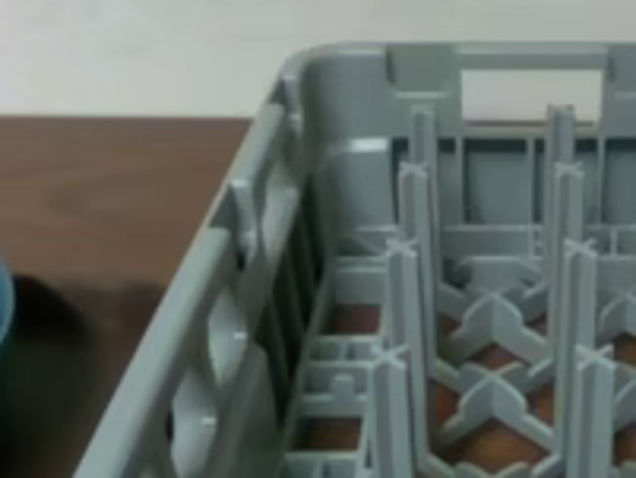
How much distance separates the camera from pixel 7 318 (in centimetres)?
36.8

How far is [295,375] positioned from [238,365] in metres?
0.064

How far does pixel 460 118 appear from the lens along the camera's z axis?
0.435 metres

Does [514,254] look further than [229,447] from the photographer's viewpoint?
Yes

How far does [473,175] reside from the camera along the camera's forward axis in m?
0.444

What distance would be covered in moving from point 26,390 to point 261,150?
139 mm

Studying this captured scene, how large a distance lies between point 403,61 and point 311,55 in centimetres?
3.8

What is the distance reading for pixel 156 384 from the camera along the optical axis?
249mm

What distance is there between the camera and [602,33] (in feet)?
1.853

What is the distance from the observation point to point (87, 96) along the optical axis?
2.140 ft

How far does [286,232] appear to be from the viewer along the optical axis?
14.90 inches

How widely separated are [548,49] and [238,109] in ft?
0.847

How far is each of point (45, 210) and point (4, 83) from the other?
5.54 inches

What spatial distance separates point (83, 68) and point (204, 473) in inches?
16.28

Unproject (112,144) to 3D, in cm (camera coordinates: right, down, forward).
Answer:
(-11.2, -5.3, 61.7)

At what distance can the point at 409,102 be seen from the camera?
1.437 feet

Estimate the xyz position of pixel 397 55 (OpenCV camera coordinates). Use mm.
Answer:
(34, -76, 432)

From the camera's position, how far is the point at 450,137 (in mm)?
439

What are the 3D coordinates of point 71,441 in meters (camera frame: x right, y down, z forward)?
(-0.085, 0.072, 0.387)
